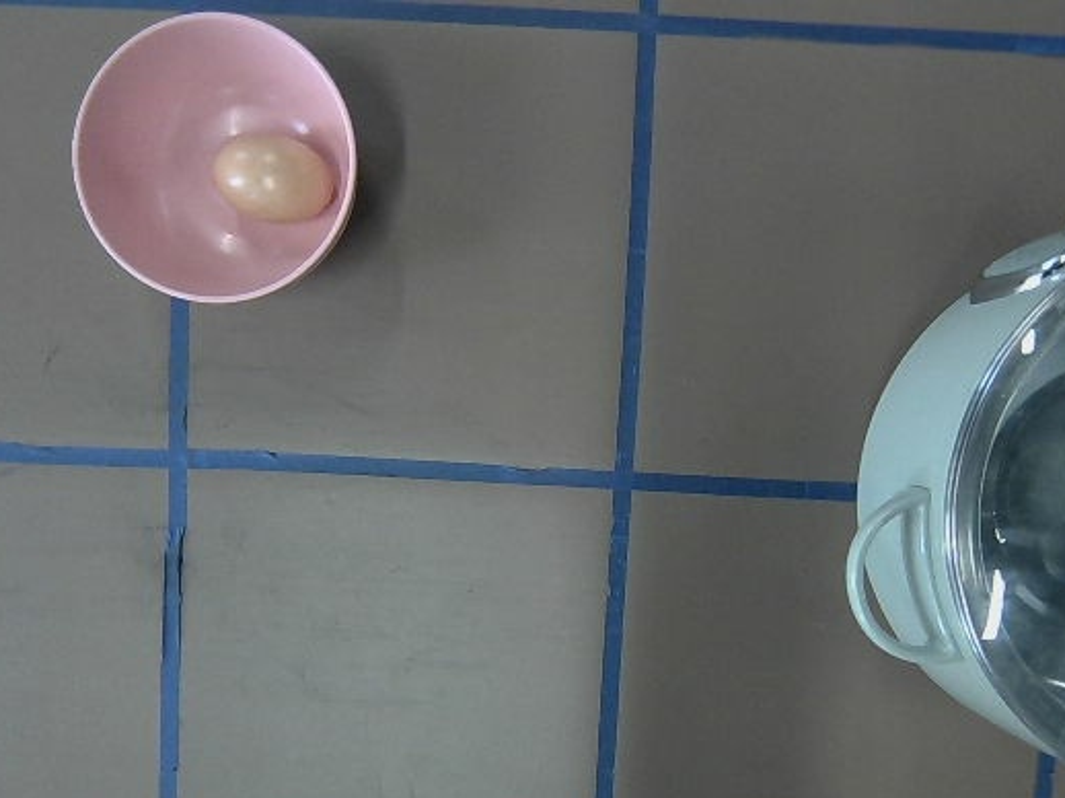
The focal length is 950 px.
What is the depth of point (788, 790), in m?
0.519
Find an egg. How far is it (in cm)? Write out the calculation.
Pixel: (276, 177)
Endpoints: (268, 221), (280, 133)
Apparent size = sqrt((280 - 268)^2 + (221 - 133)^2) = 89 px
Actual size: about 4.3 cm
Depth = focal length * actual size / apparent size = 950 * 4.3 / 89 = 45.9 cm
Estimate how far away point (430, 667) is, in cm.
51.7
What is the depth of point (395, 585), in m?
0.514
